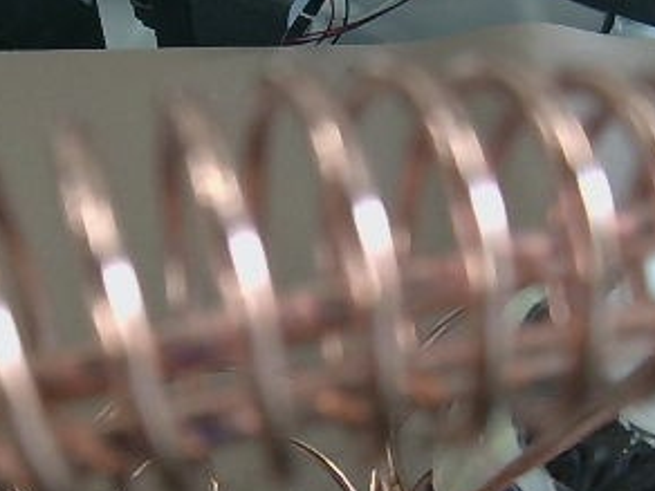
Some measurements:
### Depth estimate for the spot at (539, 350), please. Answer in a sentence.
In this image, the depth of the spot at (539, 350) is roughly 0.079 m.

### Is the spot at (478, 371) nearer to the camera than the spot at (638, 23), or the other way round? Answer in a sentence.
Looking at the spot at (638, 23) and the spot at (478, 371), what sits nearer the lens is the spot at (478, 371).

### The spot at (268, 400) from the spot at (539, 350), distance? Answer in a sentence.
The spot at (268, 400) and the spot at (539, 350) sit about 0.022 m from each other.

### I want to know how far the spot at (644, 346) is from the spot at (113, 384). Answer in a sentence.
The straight-line distance between the spot at (644, 346) and the spot at (113, 384) is 0.042 m.

### For this image, determine the depth of the spot at (644, 346). Answer in a sentence.
From the lens, the spot at (644, 346) is about 0.084 m away.

